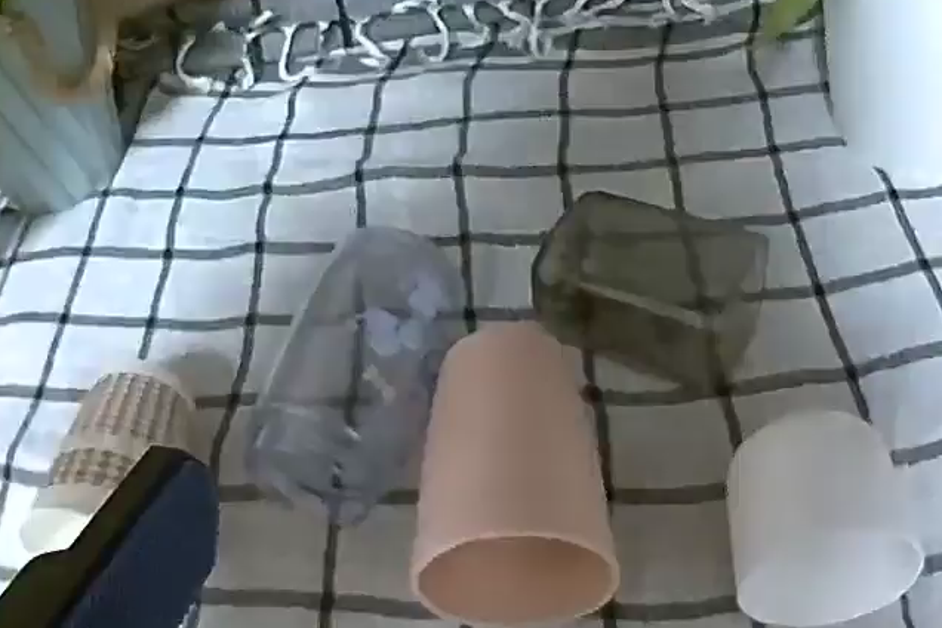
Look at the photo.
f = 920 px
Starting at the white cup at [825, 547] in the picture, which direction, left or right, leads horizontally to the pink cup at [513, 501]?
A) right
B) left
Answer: B) left
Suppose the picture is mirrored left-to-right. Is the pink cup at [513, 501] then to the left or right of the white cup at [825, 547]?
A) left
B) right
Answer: B) right
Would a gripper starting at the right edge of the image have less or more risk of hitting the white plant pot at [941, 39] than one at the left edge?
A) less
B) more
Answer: B) more
